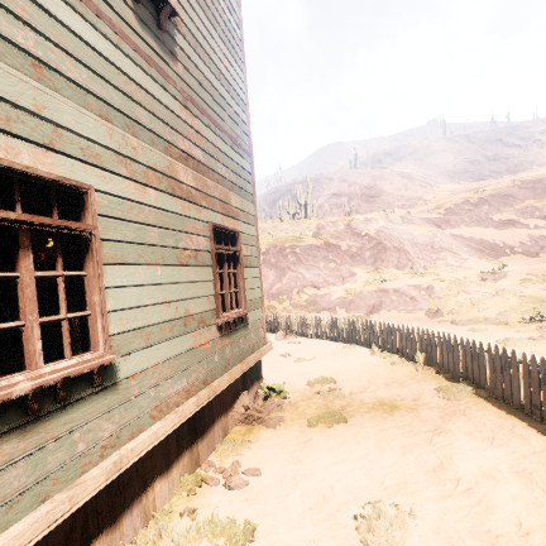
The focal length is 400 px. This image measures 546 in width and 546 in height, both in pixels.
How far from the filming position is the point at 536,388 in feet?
19.6

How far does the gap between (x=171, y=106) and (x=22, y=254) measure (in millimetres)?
3085

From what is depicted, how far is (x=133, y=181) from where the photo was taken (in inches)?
167

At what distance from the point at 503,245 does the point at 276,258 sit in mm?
18236

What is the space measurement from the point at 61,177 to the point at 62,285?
823mm

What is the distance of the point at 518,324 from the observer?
48.7 feet

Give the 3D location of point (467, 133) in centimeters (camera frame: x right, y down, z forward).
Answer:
(3774, -2694, 7922)

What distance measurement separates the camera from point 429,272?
25193mm

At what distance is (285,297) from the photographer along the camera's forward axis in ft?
84.2

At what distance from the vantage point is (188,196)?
5.49 metres

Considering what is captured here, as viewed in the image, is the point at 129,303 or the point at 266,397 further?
the point at 266,397

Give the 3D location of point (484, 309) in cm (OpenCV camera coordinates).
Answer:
(985, 170, 1845)

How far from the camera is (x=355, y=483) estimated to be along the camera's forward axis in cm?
458

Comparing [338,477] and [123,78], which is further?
[338,477]

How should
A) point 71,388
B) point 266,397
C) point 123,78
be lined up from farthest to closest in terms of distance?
1. point 266,397
2. point 123,78
3. point 71,388

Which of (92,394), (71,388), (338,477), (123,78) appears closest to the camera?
(71,388)

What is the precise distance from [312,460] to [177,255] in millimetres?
3225

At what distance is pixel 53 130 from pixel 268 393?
632cm

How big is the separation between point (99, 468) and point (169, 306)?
6.33 ft

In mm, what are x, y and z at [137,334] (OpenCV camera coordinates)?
(-1349, 619, 4035)

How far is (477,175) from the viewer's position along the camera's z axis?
229ft

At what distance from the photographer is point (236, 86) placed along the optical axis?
811cm

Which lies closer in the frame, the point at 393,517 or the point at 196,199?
the point at 393,517
